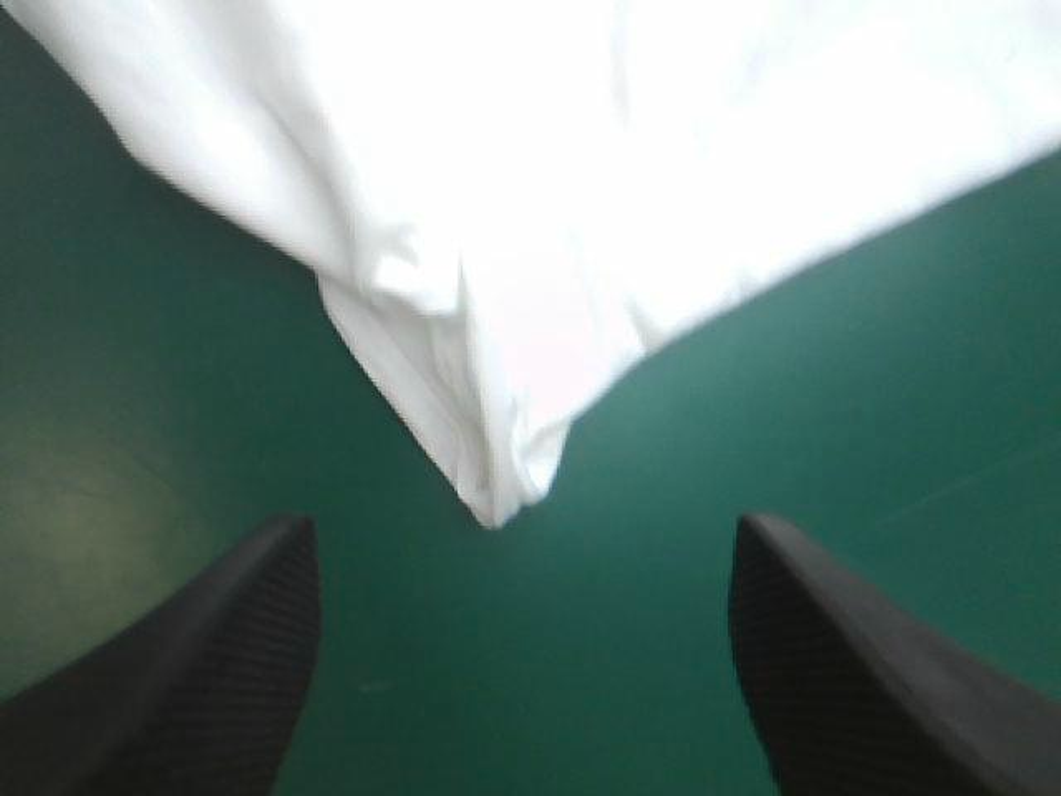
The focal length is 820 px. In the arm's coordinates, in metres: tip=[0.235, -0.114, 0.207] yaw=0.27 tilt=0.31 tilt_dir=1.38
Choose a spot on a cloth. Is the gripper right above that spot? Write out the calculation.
Cloth: at (521, 191)
Going straight down, the gripper lands at: (471, 432)
Error right in the image ≈ 0.016 m
Error up in the image ≈ 0.067 m
Image right, in the arm's axes = (cos(yaw), sin(yaw)) = (cos(0.27), sin(0.27)) = (0.964, 0.267)
Image up, in the arm's axes = (-sin(yaw), cos(yaw)) = (-0.267, 0.964)
Move = error right × image right + error up × image up = 0.016 × (0.964, 0.267) + 0.067 × (-0.267, 0.964) = (-0.002, 0.069) m
Goal = tip + move = (0.235, -0.114) + (-0.002, 0.069) = (0.233, -0.045) m
Distance to move = √((-0.002)² + 0.069²) = 0.069 m
Lined up (within 0.02 m)? 0.069 ≥ 0.02, so no
